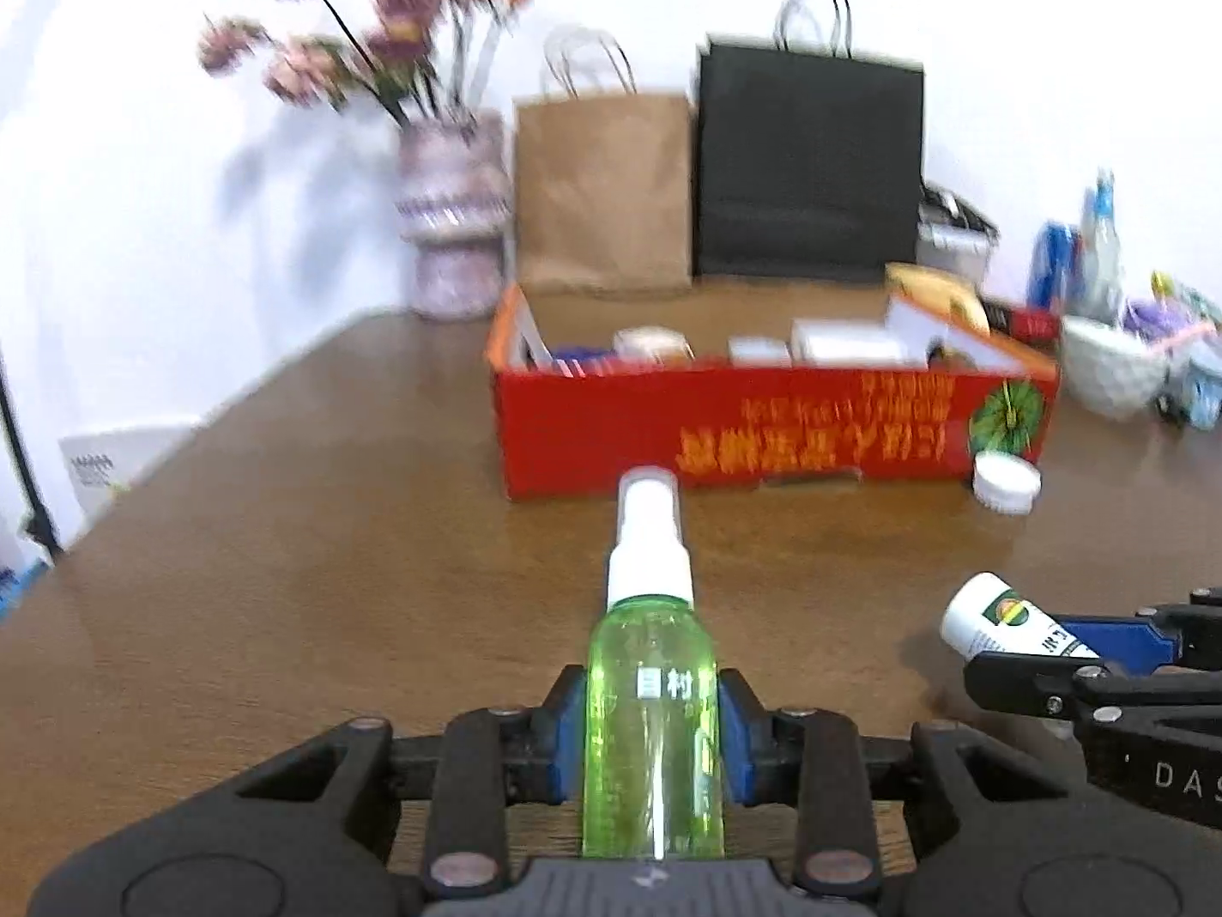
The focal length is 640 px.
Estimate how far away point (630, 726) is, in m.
0.12
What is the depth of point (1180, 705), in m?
0.10
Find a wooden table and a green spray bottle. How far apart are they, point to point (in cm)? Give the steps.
Wooden table: at (271, 571), depth ≈ 26.3 cm
Green spray bottle: at (652, 725), depth ≈ 12.4 cm
Difference across the image ≈ 18.1 cm
Depth difference = 26.3 − 12.4 = 13.9 cm
Distance = √(difference across the image² + depth difference²) = √(18.1² + 13.9²) = 22.8 cm
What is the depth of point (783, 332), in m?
0.51
